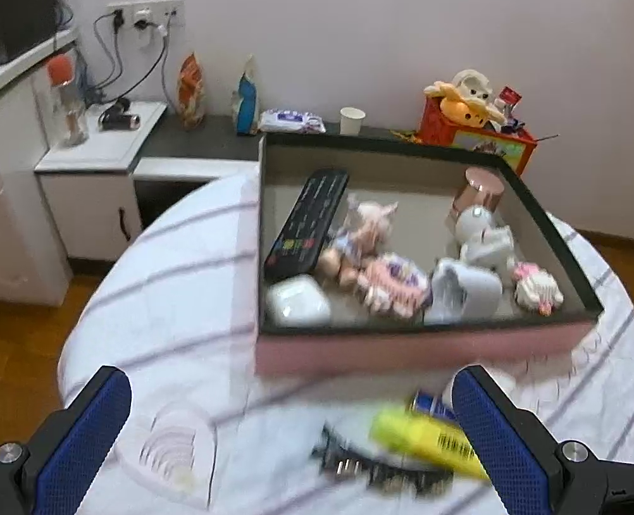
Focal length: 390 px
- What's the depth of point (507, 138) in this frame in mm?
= 1019
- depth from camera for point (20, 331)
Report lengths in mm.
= 965
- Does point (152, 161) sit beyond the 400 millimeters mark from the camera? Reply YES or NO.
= YES
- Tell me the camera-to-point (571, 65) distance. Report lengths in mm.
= 1061
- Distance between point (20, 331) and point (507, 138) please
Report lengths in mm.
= 1615
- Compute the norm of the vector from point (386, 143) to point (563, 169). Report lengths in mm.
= 1404
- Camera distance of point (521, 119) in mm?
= 1231
